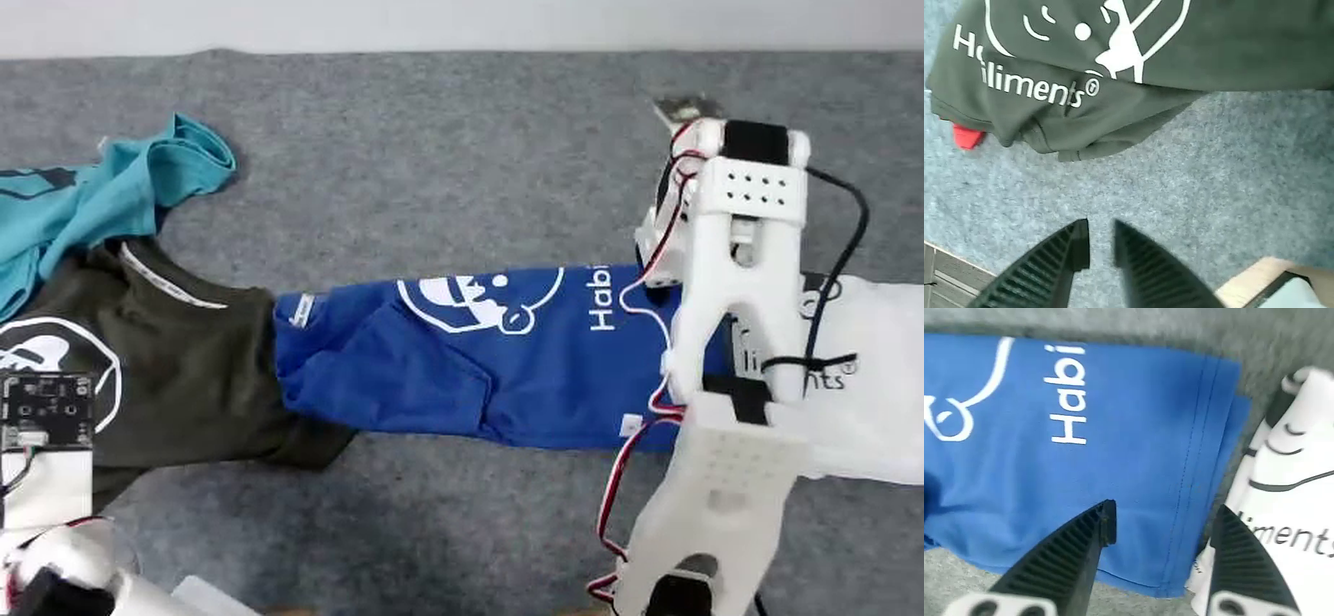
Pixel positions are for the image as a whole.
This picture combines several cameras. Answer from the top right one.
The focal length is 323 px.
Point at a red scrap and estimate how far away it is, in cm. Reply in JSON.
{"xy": [966, 136], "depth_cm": 29.6}
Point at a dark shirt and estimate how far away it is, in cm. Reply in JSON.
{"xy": [1094, 72], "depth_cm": 21.1}
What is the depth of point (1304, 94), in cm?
19.3
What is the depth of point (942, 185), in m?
0.331
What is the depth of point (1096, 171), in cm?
25.4
